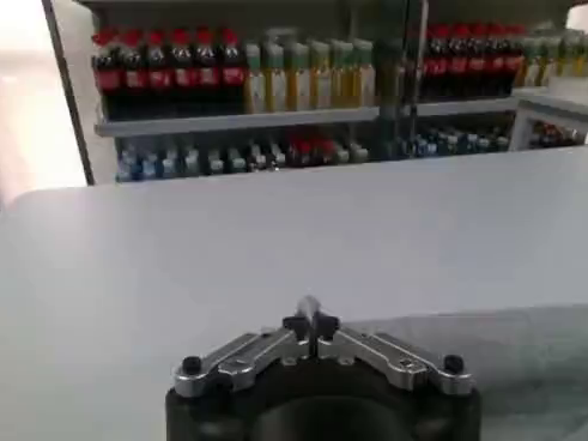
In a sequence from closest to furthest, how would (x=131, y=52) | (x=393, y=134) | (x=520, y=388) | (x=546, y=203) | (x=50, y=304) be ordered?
(x=520, y=388) → (x=50, y=304) → (x=546, y=203) → (x=131, y=52) → (x=393, y=134)

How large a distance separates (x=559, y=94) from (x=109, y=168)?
139.7 cm

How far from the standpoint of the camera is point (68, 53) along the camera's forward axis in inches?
42.30

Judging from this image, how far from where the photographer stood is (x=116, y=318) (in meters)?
0.276

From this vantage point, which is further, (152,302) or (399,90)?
(399,90)

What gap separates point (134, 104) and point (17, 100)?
818 mm

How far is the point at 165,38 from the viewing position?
1.149 meters

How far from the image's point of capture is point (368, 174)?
0.535 meters

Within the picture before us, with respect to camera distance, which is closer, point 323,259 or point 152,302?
point 152,302

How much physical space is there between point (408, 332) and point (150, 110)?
1125 millimetres

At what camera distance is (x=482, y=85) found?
1.406 meters

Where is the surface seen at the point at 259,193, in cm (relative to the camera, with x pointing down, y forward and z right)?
(-3.3, 48.3, -4.3)

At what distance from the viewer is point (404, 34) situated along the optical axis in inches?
44.78

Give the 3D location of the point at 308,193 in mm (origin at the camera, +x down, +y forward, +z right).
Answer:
(-32, 477, 17)

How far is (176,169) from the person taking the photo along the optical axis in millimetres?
1239

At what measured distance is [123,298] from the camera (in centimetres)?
29.6

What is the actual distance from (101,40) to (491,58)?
4.062 ft

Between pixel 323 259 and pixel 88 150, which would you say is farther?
pixel 88 150

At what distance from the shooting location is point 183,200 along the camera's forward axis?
1.518ft

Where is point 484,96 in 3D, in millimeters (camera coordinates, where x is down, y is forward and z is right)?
(-435, 1399, 668)

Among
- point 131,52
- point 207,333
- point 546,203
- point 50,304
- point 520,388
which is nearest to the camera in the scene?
point 520,388

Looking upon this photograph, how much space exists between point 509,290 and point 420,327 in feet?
0.292

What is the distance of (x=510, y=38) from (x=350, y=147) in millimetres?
647
